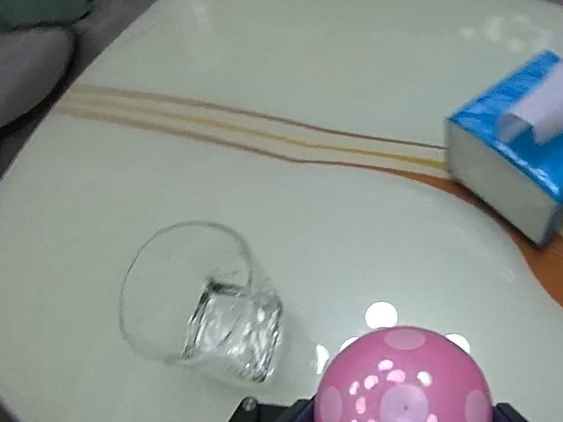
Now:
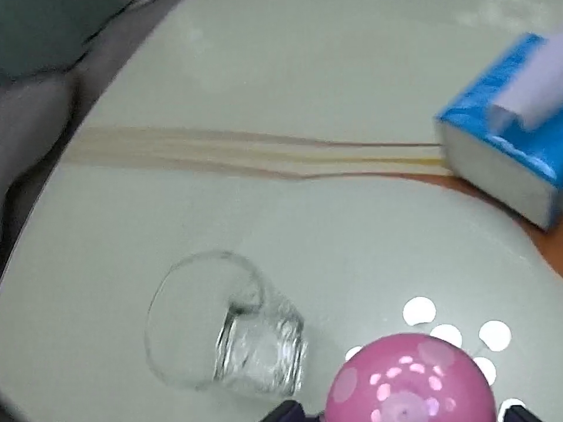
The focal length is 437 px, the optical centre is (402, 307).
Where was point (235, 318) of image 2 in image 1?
[213, 295]
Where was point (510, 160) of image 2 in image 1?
[516, 170]
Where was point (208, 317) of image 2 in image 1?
[187, 290]
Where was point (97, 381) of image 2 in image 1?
[59, 344]
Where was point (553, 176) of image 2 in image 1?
[556, 192]
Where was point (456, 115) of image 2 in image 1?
[467, 119]
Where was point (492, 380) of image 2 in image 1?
hidden
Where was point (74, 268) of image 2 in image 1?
[50, 225]
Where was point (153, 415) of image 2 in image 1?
[114, 386]
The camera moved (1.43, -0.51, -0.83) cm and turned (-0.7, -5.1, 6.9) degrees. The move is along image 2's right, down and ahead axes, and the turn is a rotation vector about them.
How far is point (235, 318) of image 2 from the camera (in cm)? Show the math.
Same point in image 1: (213, 295)
Lens distortion: too large to triangulate
Estimated depth: about 30.5 cm
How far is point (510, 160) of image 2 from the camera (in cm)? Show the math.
Same point in image 1: (516, 170)
Lens distortion: too large to triangulate
Estimated depth: about 26.0 cm
